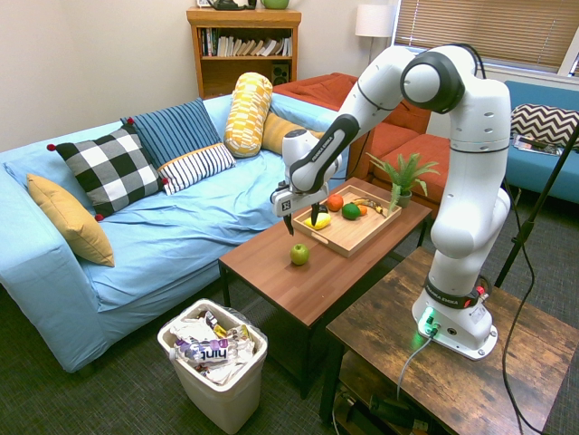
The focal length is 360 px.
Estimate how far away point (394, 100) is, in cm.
80.6
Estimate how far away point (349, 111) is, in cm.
83.9
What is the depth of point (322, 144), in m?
0.89
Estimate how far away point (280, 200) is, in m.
1.11
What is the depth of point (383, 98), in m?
0.80
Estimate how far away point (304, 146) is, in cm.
102.5
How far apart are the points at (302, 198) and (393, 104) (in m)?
0.43
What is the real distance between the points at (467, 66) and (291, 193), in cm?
57.7
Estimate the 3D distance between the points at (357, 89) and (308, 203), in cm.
44.0
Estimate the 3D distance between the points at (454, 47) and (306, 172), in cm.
42.2
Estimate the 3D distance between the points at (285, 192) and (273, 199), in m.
0.04
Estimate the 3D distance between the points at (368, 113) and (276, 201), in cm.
40.1
